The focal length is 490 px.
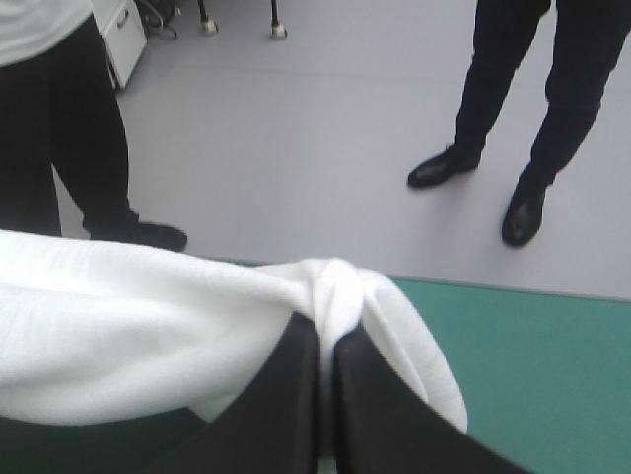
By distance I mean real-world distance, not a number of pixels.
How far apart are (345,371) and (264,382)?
1.4cm

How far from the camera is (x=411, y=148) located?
5.898 feet

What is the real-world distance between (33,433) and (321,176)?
134.1 centimetres

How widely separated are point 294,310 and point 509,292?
0.454 m

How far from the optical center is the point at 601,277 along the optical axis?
1.429 m

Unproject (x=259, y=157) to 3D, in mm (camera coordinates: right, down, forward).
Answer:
(-197, -204, 1758)

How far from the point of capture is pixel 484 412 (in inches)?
17.16

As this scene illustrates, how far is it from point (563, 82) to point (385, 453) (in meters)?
1.300

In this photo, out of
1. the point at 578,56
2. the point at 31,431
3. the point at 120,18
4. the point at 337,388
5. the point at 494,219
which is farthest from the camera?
the point at 120,18

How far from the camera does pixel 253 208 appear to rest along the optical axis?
1590 mm

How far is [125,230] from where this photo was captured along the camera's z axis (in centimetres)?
135.2

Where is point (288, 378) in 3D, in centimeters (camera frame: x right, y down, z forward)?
(-0.5, 2.9, 8.5)

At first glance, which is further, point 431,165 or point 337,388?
point 431,165

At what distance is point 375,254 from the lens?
1471 mm

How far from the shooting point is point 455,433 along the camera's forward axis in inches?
2.69

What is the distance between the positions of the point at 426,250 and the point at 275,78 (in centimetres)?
105.2

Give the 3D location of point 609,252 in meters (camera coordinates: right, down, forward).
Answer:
(0.895, 0.116, 1.491)

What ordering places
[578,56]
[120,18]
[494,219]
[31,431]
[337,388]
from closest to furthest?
[337,388], [31,431], [578,56], [494,219], [120,18]

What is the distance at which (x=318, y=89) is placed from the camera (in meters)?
2.045

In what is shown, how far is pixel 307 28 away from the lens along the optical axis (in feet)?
7.830

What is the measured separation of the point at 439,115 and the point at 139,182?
45.57 inches

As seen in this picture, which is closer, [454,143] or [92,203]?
[92,203]

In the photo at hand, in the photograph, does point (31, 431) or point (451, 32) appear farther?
point (451, 32)
